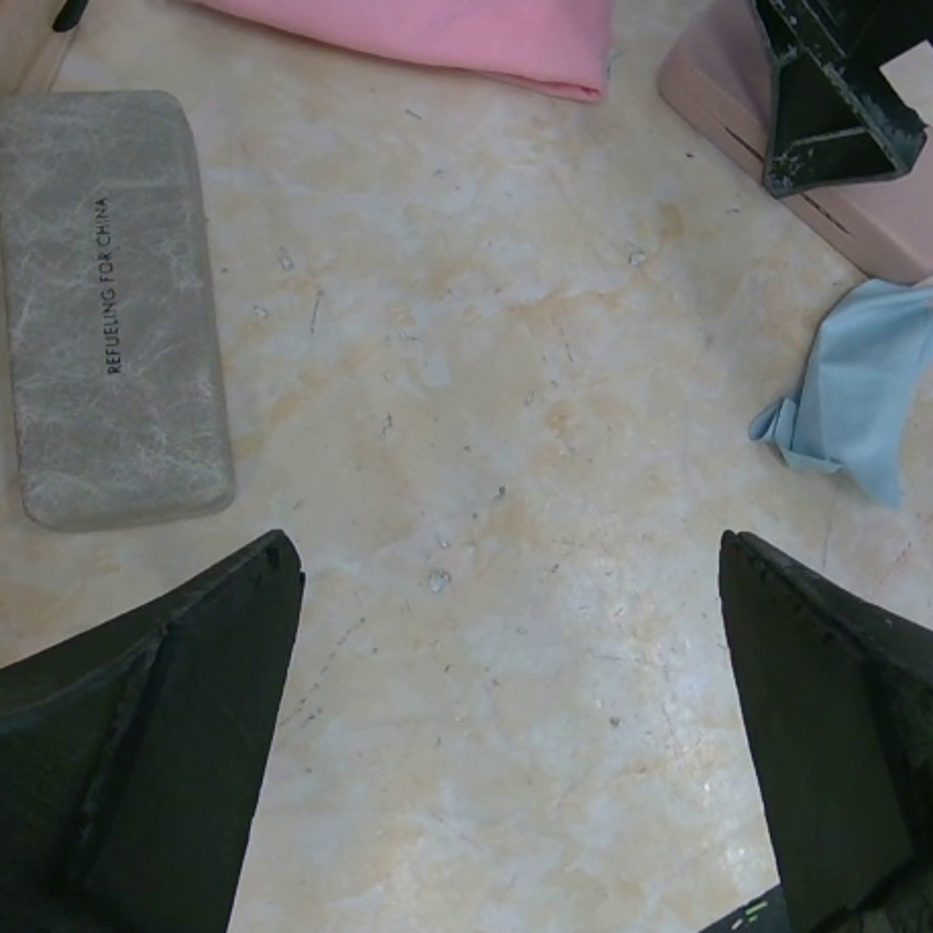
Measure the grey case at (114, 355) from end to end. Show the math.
Physical span ≈ 16.0 cm
Opposite edges: (88, 94), (131, 523)
Apparent span = √((131 − 88)² + (523 − 94)²) = 431 px
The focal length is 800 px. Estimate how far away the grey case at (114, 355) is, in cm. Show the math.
Depth = focal length × physical span / apparent span = 800 × 16.0 / 431 = 29.7 cm
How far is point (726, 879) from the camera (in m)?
0.31
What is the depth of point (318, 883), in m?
0.28
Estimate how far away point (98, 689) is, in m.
0.08
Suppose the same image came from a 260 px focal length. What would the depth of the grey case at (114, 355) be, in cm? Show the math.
Depth = focal length × physical span / apparent span = 260 × 16.0 / 431 = 9.7 cm
